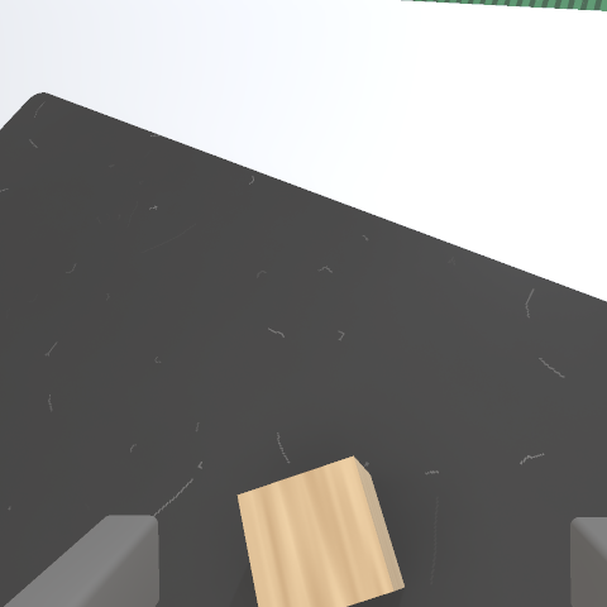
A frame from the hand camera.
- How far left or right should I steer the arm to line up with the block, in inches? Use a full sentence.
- The TCP must translate sideways to align with the block, by 0.5 in left.
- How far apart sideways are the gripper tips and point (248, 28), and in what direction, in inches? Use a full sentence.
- Measured sideways from the fingers, the position of point (248, 28) is 2.8 in left.
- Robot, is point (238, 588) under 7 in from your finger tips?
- yes
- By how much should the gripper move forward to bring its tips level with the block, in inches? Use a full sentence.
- The forward offset of the block from the gripper's fingertips along the tool axis is 1.8 in.
